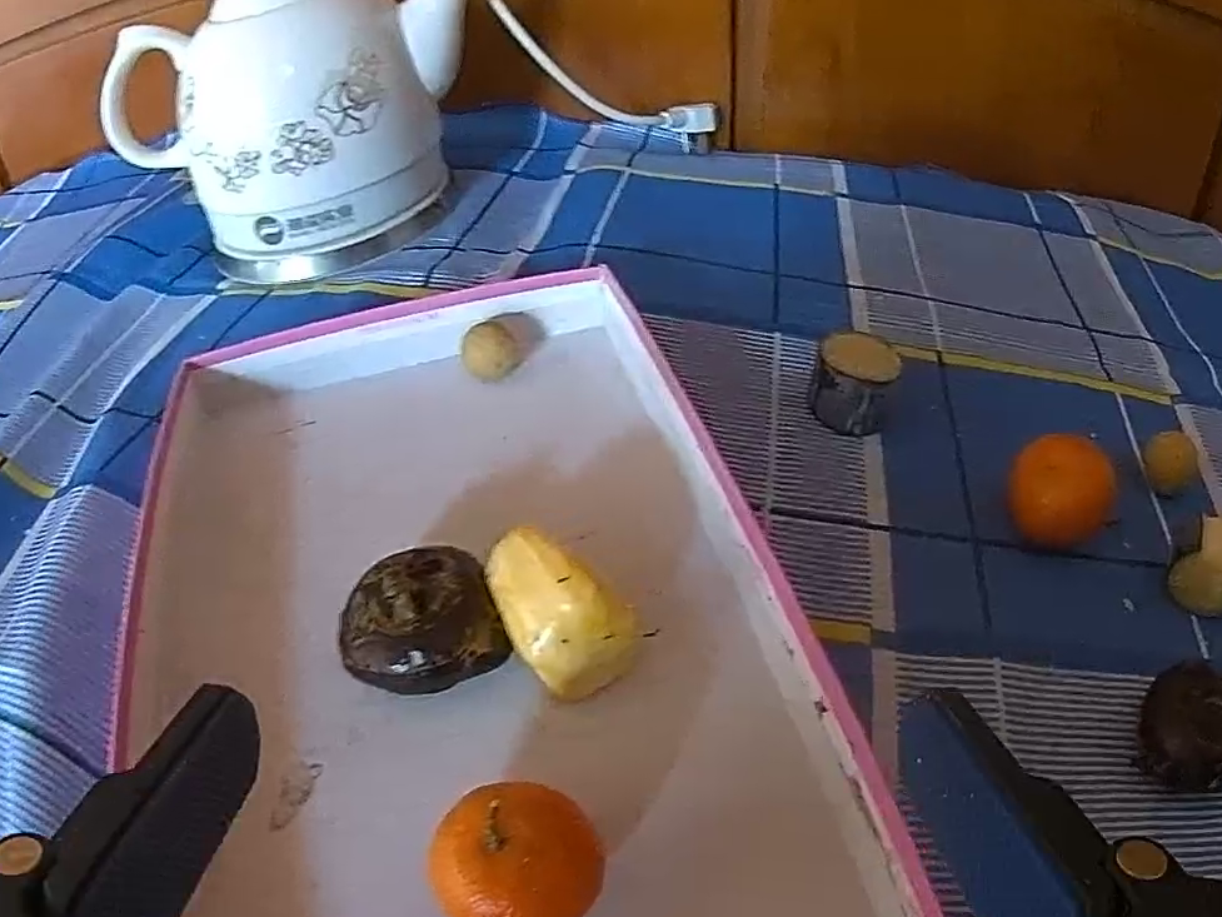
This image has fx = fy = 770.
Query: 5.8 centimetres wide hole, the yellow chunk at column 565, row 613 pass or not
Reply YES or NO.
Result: YES.
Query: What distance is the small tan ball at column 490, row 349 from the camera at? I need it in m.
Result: 0.298 metres.
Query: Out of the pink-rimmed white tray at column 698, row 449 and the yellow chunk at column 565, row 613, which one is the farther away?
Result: The pink-rimmed white tray.
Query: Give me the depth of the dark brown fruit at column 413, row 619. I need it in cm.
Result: 19.9 centimetres.
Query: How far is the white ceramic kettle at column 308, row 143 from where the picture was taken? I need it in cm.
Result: 34.4 centimetres.
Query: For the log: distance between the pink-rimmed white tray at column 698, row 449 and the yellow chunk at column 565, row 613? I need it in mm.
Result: 74 millimetres.
